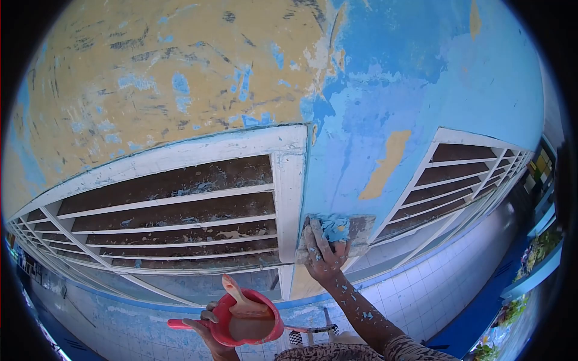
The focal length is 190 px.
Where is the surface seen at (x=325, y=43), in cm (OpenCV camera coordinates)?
(3.6, -13.4, 13.0)

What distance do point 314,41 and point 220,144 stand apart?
0.490ft

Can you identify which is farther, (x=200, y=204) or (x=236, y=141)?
(x=200, y=204)

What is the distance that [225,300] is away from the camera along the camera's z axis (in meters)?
0.352

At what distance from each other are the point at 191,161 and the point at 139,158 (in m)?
0.076

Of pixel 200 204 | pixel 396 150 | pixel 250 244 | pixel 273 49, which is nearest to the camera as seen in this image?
pixel 273 49

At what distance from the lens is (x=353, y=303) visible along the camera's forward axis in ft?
1.135

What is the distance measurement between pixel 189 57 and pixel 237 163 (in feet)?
0.732

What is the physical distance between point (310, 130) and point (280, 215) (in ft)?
0.594

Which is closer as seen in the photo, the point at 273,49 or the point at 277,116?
the point at 273,49

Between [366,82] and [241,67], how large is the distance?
131 mm

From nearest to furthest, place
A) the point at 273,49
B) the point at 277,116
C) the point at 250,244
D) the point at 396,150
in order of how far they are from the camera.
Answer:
1. the point at 273,49
2. the point at 277,116
3. the point at 396,150
4. the point at 250,244

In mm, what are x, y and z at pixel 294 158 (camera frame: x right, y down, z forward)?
(11, -38, 238)

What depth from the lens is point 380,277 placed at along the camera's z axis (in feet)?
7.775

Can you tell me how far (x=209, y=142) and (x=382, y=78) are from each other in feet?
0.695

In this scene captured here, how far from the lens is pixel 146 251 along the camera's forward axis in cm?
43.1

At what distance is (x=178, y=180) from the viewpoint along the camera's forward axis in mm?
297

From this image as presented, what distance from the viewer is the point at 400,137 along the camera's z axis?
0.235m

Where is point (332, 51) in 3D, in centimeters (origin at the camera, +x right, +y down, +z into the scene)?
(4.3, -13.0, 13.7)

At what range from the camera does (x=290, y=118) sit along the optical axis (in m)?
0.191

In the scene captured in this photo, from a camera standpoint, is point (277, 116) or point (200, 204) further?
point (200, 204)

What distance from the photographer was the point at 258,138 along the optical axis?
0.205 meters

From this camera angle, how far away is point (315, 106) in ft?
0.598
